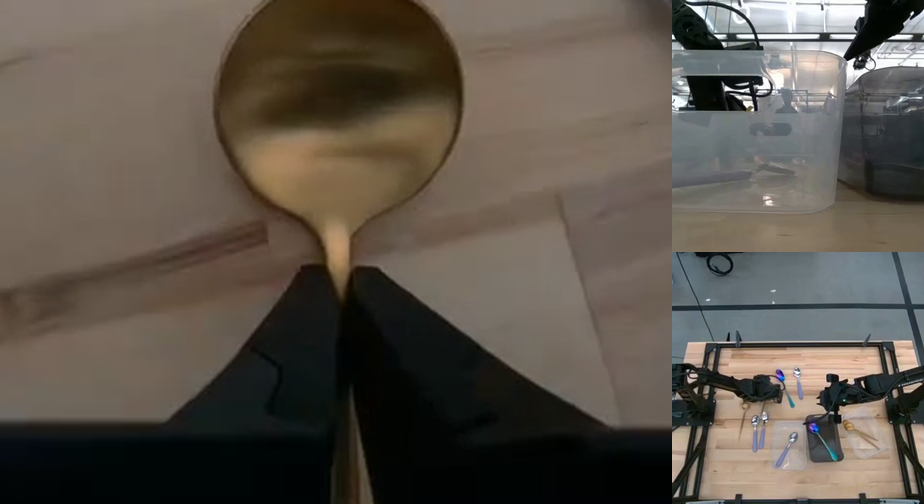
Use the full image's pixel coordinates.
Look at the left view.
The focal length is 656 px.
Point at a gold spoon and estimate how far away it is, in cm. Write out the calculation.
Location: (338, 94)
Opposite edges: (232, 41), (425, 185)
Size in the image = sqrt((425 - 232)^2 + (185 - 41)^2) = 241 px
Physical size ≈ 3.9 cm
Distance from the camera = focal length * physical size / size in the image = 656 * 3.9 / 241 = 10.6 cm
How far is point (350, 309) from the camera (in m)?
0.092
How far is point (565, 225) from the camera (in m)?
0.116
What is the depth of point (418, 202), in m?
0.115
